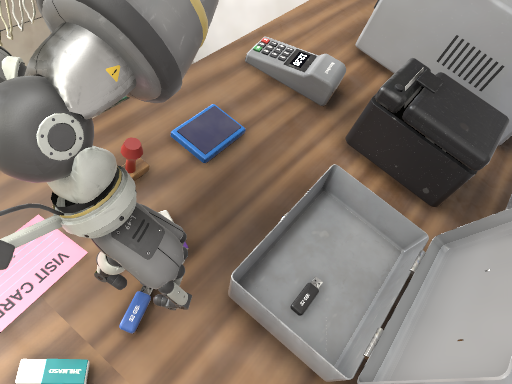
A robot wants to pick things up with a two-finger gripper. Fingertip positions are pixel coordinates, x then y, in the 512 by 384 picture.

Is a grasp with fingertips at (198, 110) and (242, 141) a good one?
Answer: Yes

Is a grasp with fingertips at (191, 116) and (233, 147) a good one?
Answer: Yes

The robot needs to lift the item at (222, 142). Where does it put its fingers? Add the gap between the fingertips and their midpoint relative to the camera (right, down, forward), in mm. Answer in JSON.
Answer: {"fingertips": [[187, 116], [231, 151]], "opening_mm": 90, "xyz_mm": [-71, -88, 651]}

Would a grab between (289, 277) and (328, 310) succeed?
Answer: Yes

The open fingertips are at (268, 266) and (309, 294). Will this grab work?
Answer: No

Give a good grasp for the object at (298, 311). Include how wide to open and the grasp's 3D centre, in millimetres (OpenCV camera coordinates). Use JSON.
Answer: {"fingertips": [[294, 284], [320, 306]], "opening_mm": 42, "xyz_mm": [65, 130, 540]}

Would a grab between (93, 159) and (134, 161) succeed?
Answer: No

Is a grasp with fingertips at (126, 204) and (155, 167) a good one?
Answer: No

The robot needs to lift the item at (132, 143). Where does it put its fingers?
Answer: [[111, 158], [150, 162]]

